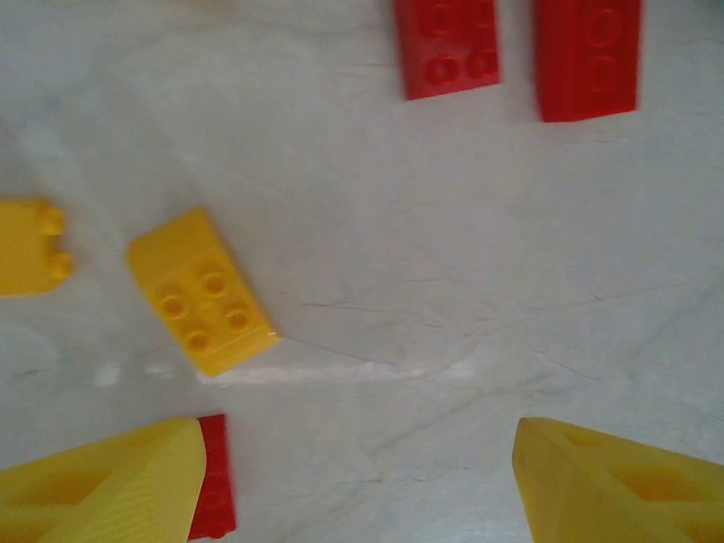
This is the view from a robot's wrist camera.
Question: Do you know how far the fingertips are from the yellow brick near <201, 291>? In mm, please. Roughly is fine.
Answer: 90 millimeters

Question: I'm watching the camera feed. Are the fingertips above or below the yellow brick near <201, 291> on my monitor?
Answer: below

